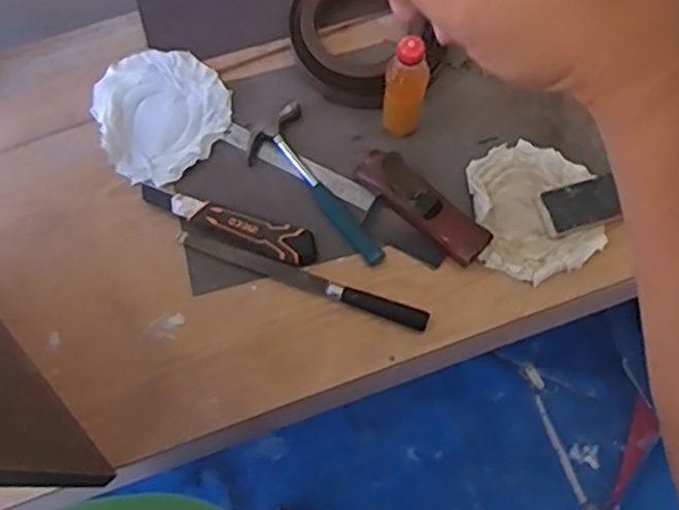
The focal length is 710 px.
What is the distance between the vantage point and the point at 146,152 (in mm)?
941

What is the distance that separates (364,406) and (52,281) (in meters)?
0.700

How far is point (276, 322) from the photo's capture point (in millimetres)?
871

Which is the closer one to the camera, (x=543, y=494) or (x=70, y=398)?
(x=70, y=398)

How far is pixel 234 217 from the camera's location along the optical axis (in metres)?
0.902

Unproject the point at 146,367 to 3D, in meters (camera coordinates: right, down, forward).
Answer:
(-0.232, 0.135, 0.861)

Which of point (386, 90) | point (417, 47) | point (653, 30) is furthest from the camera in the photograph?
point (386, 90)

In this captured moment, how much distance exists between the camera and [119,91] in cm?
96.2

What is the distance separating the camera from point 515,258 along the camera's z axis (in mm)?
872

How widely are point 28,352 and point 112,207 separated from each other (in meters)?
0.207

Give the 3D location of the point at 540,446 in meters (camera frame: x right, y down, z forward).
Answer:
(0.396, 0.376, 1.404)

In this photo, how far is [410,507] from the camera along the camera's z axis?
1.356 metres

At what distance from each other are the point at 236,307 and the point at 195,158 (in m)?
0.209

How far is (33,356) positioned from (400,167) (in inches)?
19.73

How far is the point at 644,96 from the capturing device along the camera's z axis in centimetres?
24.0

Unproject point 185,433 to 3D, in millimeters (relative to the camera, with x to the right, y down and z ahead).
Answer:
(-178, 207, 829)

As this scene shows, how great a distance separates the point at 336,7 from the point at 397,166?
10.74 inches

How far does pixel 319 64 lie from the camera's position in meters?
0.981

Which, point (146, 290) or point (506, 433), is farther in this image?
point (506, 433)

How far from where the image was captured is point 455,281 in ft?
2.883

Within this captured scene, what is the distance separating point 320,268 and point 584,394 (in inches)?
30.83

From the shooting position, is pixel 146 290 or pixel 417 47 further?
pixel 146 290

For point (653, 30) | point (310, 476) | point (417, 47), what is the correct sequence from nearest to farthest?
point (653, 30), point (417, 47), point (310, 476)
